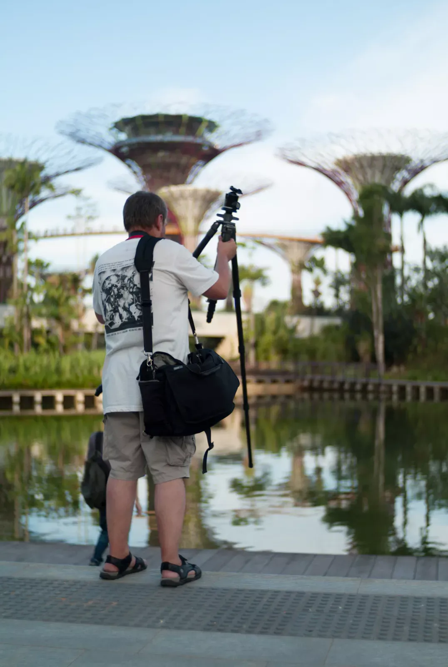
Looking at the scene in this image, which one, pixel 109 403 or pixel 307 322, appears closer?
pixel 109 403

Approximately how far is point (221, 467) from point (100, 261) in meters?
8.54

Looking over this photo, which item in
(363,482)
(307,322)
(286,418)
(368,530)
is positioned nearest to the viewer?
(368,530)

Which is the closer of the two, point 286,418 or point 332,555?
point 332,555

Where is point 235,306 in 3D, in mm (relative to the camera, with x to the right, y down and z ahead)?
(49, -113, 3660)

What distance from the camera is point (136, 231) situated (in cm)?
349

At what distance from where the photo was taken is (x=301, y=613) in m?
2.87

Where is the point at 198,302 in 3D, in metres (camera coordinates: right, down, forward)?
(-1.42, -1.74, 49.53)

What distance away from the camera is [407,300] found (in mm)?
38656

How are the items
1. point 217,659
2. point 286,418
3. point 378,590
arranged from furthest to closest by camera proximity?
point 286,418, point 378,590, point 217,659

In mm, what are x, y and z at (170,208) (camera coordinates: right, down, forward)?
(-3024, -7126, 50219)

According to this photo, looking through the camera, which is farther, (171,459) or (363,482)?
(363,482)

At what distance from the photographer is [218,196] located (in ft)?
165

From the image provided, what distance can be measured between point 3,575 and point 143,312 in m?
1.16

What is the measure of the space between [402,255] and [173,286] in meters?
35.2

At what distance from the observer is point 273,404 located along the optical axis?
2509cm

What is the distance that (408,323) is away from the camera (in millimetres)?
37000

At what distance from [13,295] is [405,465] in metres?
21.3

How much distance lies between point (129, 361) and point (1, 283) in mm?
50432

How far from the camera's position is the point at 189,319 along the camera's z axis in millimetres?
3330

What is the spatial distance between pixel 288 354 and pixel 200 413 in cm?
3650

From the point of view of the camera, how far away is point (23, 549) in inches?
185

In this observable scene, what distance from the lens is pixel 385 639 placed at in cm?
256
